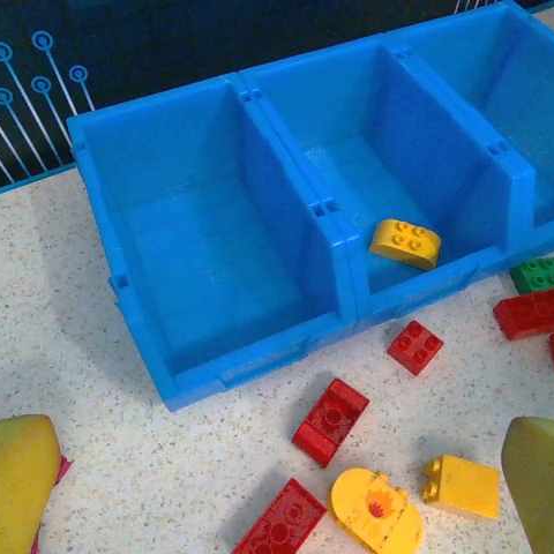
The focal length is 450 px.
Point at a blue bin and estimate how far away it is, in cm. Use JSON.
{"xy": [241, 187], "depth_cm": 47.2}
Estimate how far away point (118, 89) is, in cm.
47.5
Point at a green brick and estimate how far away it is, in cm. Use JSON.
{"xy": [541, 274], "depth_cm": 40.0}
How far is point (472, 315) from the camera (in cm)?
40.0
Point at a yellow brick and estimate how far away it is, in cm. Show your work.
Pixel: (462, 487)
Edges: (455, 512), (470, 461)
Size in pixels = √((470 - 455)² + (512 - 461)²) = 53 px
Real size ≈ 3.5 cm
Distance = focal length · real size / size in pixels = 450 · 3.5 / 53 = 29.7 cm
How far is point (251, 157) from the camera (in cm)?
41.6
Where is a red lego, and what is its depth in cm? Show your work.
Pixel: (338, 409)
Edges: (308, 453), (351, 388)
Size in pixels = √((351 - 308)² + (453 - 388)²) = 78 px
Real size ≈ 5.9 cm
Distance = focal length · real size / size in pixels = 450 · 5.9 / 78 = 34.0 cm
